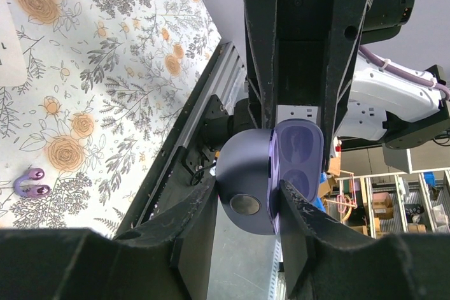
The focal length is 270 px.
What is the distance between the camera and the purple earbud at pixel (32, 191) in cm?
The purple earbud at pixel (32, 191) sits about 26.2 cm away.
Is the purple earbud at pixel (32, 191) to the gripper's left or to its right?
Left, no doubt.
